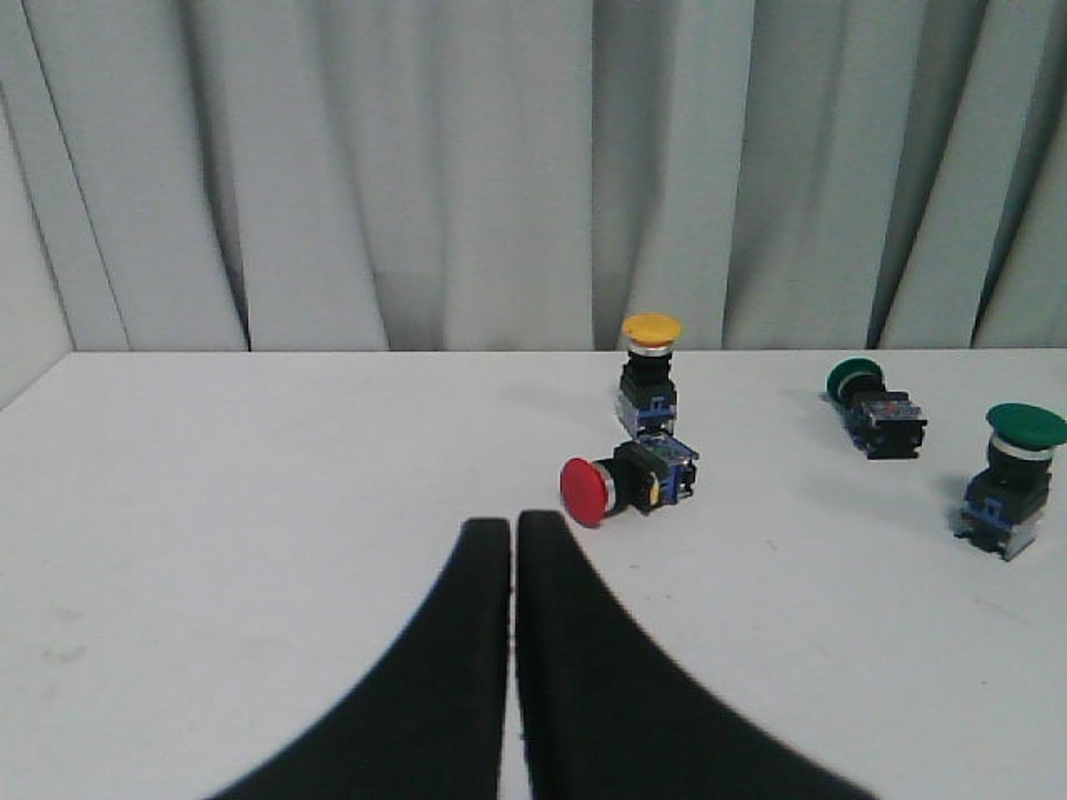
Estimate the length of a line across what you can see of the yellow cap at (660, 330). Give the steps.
True size ~ 3.6 cm
Edges: (624, 330), (681, 330)
Apparent size = 681 - 624 = 57 px
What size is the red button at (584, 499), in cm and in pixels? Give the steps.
True size ~ 3.6 cm
Edges: (584, 460), (584, 524)
Apparent size = 524 - 460 = 64 px
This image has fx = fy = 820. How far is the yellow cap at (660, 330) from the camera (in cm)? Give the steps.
Distance = focal length * true size / apparent size = 820 * 3.6 / 57 = 51.8 cm
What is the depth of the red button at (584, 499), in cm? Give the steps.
Distance = focal length * true size / apparent size = 820 * 3.6 / 64 = 46.1 cm
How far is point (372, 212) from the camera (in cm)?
63.4
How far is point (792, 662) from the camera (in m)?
0.373
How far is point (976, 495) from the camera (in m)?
0.439
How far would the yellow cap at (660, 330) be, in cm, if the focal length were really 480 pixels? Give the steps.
Distance = focal length * true size / apparent size = 480 * 3.6 / 57 = 30.3 cm
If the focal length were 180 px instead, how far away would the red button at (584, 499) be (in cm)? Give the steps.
Distance = focal length * true size / apparent size = 180 * 3.6 / 64 = 10.1 cm
